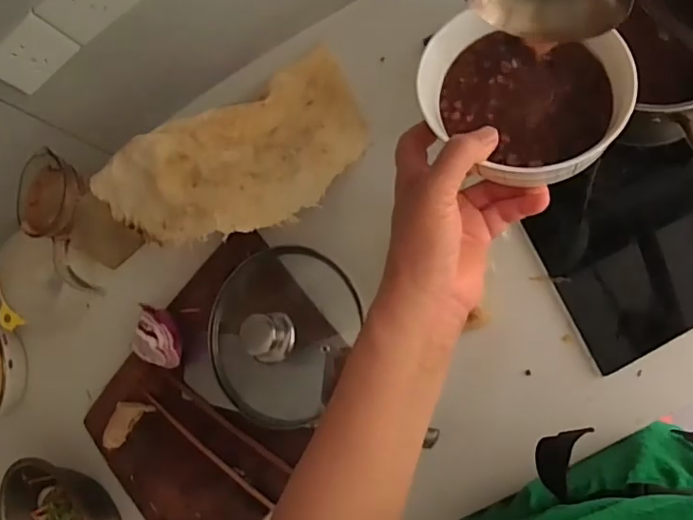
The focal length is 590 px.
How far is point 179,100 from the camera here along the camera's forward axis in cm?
72.8

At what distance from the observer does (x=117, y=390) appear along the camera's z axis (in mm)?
691

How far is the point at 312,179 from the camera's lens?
60.3 cm

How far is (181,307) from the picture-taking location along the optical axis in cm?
67.6

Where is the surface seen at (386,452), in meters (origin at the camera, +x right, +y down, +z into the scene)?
(0.019, 0.107, 0.318)

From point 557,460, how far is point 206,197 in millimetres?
401

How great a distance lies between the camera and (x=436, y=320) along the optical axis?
33.2 cm

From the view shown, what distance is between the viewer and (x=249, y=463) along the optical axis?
24.87 inches

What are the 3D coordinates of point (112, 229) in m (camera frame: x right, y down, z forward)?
(-0.310, -0.041, 0.721)

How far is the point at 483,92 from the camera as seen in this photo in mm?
382

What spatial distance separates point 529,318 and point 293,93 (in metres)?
0.368

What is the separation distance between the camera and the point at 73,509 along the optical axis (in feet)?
2.240

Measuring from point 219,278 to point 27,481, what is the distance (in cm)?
41.8

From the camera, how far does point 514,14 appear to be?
0.997 feet

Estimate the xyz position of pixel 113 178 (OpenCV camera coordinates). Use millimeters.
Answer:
(-262, -89, 606)

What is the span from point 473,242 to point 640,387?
282 mm
